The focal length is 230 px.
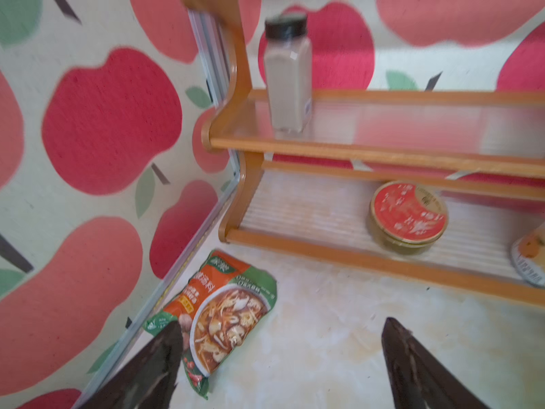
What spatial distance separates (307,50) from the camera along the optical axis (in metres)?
0.235

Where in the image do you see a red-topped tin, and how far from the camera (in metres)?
(409, 213), 0.311 metres

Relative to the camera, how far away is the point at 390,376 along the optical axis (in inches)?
3.44

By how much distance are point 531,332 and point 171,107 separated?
20.72 inches

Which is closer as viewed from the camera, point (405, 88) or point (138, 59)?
point (138, 59)

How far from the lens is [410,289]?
0.292 m

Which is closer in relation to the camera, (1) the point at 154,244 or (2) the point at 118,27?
(2) the point at 118,27

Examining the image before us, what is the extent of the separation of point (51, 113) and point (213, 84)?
25.0 cm

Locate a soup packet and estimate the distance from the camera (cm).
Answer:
[226,304], 29.2 cm

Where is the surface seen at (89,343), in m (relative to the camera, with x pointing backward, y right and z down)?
(-0.303, -0.235, 0.167)

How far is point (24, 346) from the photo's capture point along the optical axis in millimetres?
241

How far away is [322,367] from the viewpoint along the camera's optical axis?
0.253 meters

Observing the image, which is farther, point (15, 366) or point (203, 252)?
point (203, 252)

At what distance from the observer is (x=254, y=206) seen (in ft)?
1.379

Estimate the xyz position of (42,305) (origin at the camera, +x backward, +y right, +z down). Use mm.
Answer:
(-247, -240, 98)

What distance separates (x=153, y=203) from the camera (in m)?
0.350

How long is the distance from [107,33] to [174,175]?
18.2 cm

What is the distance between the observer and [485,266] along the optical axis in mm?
294

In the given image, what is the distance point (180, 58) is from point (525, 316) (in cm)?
55.1
